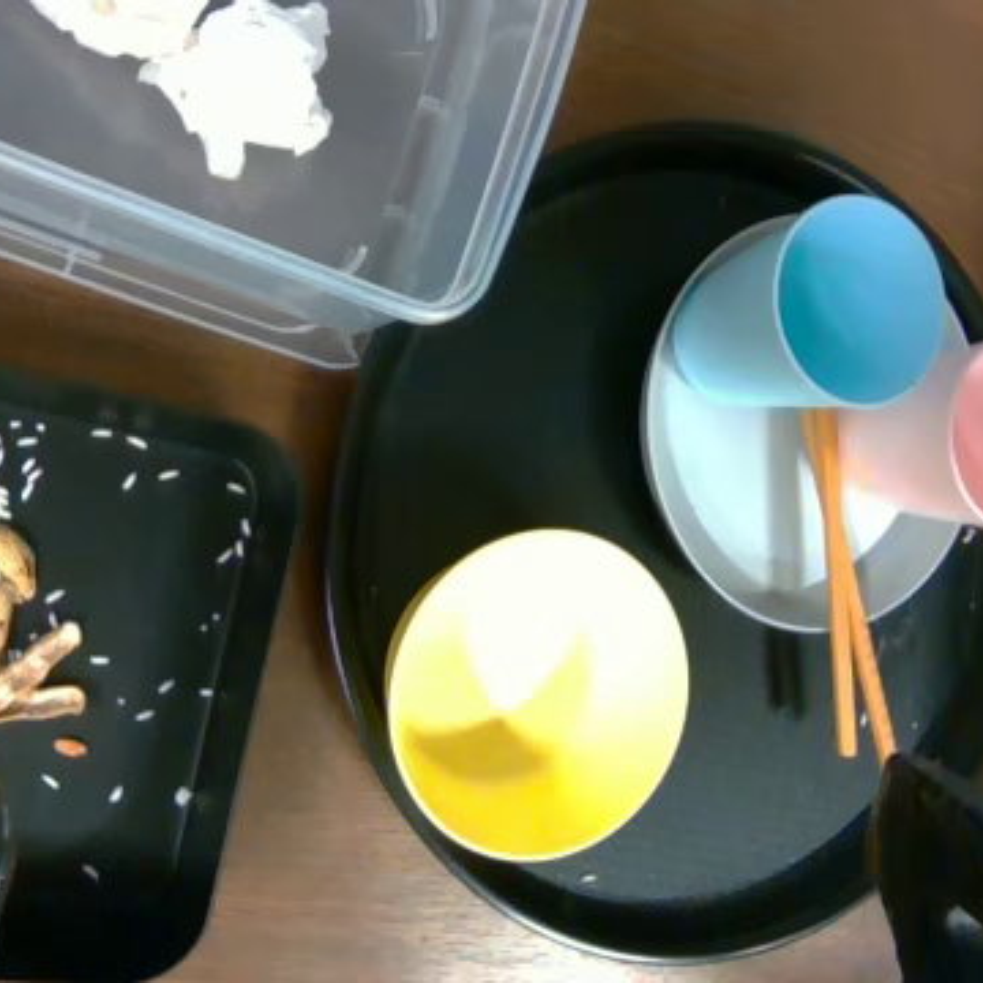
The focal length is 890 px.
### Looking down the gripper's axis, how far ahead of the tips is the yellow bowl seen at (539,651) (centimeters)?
23.1 cm

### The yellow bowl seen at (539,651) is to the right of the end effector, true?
Yes

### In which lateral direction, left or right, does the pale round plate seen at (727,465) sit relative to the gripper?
Right

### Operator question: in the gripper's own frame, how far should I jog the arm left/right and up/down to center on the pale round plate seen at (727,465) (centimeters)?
Right by 12.6 cm and down by 9.2 cm

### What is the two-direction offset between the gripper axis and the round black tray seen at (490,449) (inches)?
Right by 0.7 in and down by 2.8 in

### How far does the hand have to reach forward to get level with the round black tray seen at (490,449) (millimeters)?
265 mm

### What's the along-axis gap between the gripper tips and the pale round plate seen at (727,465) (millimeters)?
293 mm

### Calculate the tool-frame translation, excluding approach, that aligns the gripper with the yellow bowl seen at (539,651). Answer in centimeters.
Right by 3.8 cm and down by 14.9 cm

